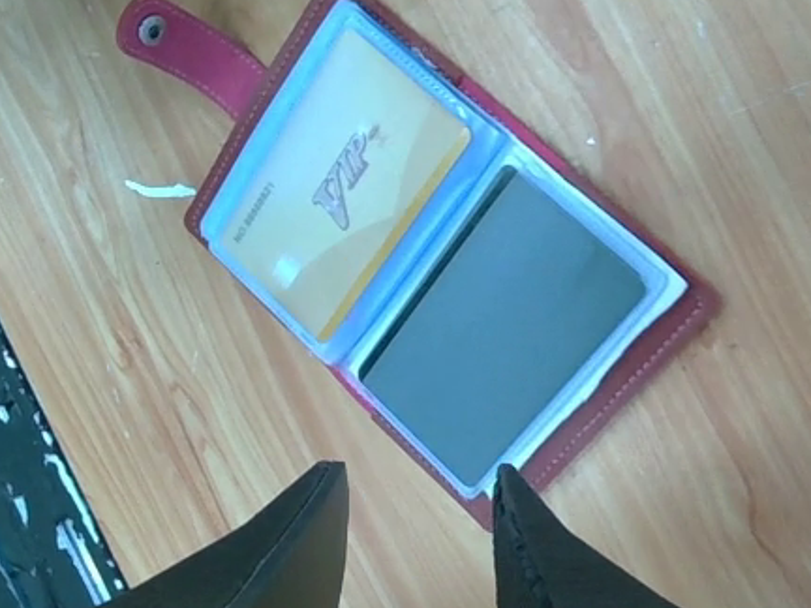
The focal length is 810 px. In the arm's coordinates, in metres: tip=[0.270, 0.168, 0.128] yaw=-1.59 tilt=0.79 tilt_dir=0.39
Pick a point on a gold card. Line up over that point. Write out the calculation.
Gold card: pixel (372, 141)
Going straight down, the gripper lands at: (552, 395)
Gap right in the picture ~ -0.057 m
Gap up in the picture ~ 0.076 m
Picture right, in the arm's axes = (cos(yaw), sin(yaw)) = (cos(-1.59), sin(-1.59)) = (-0.019, -1.000)
Picture up, in the arm's axes = (-sin(yaw), cos(yaw)) = (1.000, -0.019)
Move = gap right * picture right + gap up * picture up = -0.057 * (-0.019, -1.000) + 0.076 * (1.000, -0.019) = (0.077, 0.056) m
Goal = tip + move = (0.270, 0.168) + (0.077, 0.056) = (0.347, 0.224) m
Distance to move = sqrt(0.077**2 + 0.056**2) = 0.095 m
Lined up already (within 0.02 m)? 0.095 >= 0.02, so no
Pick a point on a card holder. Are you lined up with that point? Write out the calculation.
Card holder: pixel (494, 306)
Going straight down, the gripper lands at: (552, 395)
Gap right in the picture ~ -0.019 m
Gap up in the picture ~ 0.027 m
Picture right, in the arm's axes = (cos(yaw), sin(yaw)) = (cos(-1.59), sin(-1.59)) = (-0.019, -1.000)
Picture up, in the arm's axes = (-sin(yaw), cos(yaw)) = (1.000, -0.019)
Move = gap right * picture right + gap up * picture up = -0.019 * (-0.019, -1.000) + 0.027 * (1.000, -0.019) = (0.027, 0.018) m
Goal = tip + move = (0.270, 0.168) + (0.027, 0.018) = (0.297, 0.186) m
Distance to move = sqrt(0.027**2 + 0.018**2) = 0.032 m
Lined up (within 0.02 m)? 0.032 >= 0.02, so no
